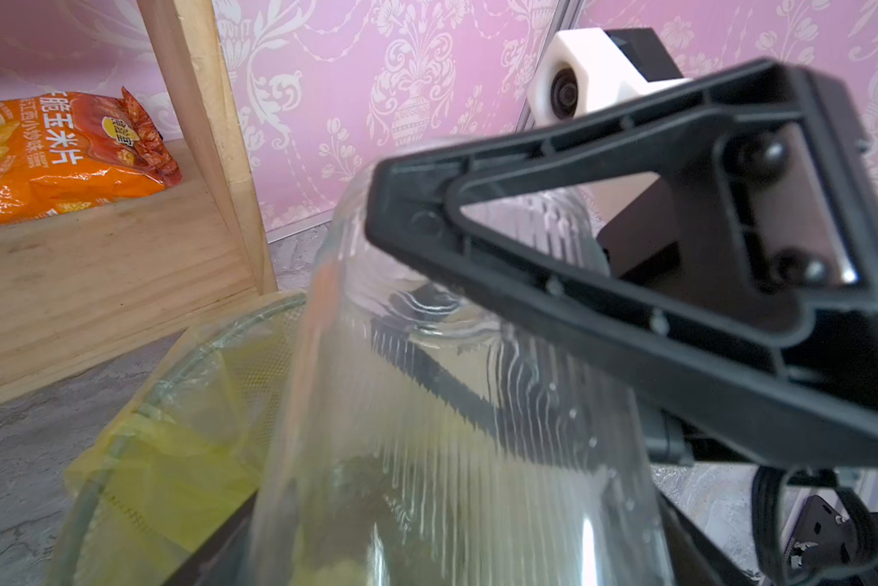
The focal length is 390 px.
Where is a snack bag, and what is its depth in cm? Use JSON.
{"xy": [53, 154], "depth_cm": 27.9}
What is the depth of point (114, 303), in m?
0.268
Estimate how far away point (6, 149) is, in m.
0.272
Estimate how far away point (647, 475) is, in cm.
6.8
